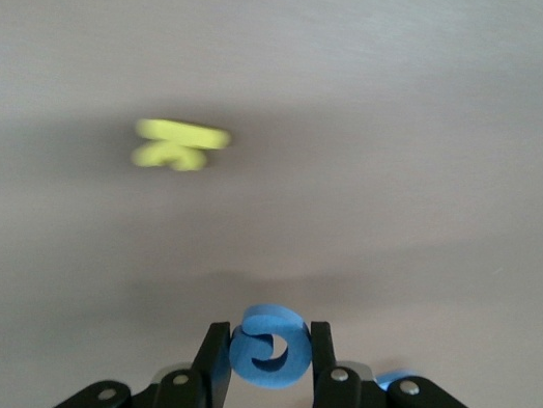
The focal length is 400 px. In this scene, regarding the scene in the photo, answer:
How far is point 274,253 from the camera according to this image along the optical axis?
0.207m

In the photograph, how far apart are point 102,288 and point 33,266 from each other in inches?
1.41

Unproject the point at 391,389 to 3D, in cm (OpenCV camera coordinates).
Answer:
(3.2, 5.0, 10.7)

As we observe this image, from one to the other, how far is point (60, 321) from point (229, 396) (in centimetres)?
10.2

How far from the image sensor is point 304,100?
185 millimetres

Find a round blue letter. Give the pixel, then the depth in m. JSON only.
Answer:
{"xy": [269, 347], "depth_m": 0.168}

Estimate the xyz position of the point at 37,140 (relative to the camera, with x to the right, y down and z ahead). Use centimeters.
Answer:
(-11.0, -3.0, 19.5)

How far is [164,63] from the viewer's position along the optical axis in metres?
0.183

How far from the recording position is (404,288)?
0.690 ft

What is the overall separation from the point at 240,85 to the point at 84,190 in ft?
0.303

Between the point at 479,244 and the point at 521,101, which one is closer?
the point at 521,101

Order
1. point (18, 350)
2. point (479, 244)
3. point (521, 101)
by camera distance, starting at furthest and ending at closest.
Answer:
point (18, 350)
point (479, 244)
point (521, 101)

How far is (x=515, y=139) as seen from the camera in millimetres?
186

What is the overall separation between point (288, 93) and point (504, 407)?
0.726 feet

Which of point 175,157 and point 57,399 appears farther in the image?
point 57,399

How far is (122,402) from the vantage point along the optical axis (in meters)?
0.110

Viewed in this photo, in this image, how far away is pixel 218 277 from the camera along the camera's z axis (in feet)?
0.697

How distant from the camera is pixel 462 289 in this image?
8.26 inches
